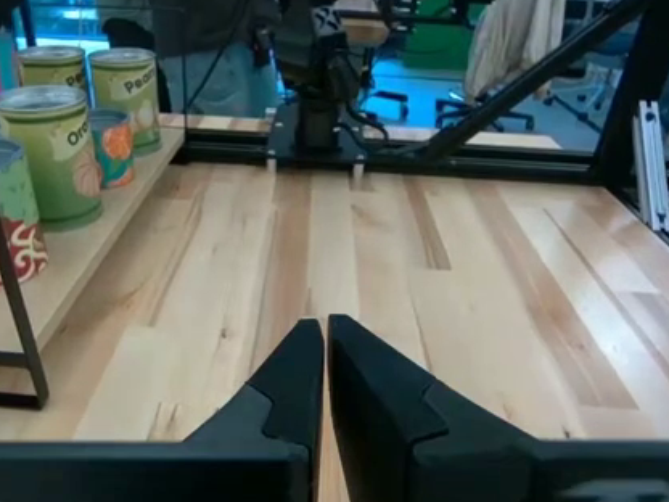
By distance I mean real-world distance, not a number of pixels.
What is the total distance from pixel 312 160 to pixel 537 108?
3.595 metres

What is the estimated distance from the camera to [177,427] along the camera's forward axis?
0.306 meters

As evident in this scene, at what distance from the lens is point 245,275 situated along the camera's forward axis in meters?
0.448

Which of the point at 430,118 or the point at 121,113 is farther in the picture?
the point at 430,118

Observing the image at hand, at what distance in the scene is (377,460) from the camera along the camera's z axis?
0.074 meters

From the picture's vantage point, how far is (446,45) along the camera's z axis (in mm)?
3621

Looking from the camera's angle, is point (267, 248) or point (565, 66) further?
point (565, 66)

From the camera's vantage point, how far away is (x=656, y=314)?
18.31 inches

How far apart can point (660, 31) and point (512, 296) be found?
0.363 m

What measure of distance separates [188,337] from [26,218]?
0.455 feet

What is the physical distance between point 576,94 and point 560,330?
388.8 centimetres

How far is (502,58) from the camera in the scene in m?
2.746

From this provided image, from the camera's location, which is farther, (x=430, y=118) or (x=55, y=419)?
(x=430, y=118)

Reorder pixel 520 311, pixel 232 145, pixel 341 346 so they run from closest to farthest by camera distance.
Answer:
pixel 341 346 < pixel 520 311 < pixel 232 145

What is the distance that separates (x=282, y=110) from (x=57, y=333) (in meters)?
0.473

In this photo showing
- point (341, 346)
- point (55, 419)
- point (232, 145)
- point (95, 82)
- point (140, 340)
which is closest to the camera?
point (341, 346)

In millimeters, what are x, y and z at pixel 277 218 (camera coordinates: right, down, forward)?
(-61, -34, 540)

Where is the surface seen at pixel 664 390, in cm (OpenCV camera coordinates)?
(22.6, 9.6, 38.6)

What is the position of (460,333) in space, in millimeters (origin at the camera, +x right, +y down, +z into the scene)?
(95, 63, 414)

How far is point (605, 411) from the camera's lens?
1.184ft

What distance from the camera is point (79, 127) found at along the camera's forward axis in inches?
14.79

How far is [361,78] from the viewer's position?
627 millimetres

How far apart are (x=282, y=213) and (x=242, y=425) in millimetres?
496
